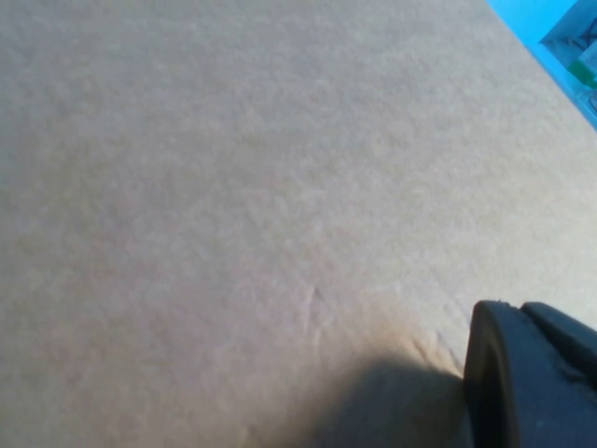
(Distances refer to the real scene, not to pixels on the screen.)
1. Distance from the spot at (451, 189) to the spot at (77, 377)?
109 mm
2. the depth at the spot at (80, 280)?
115 mm
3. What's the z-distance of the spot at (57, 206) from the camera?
122 mm
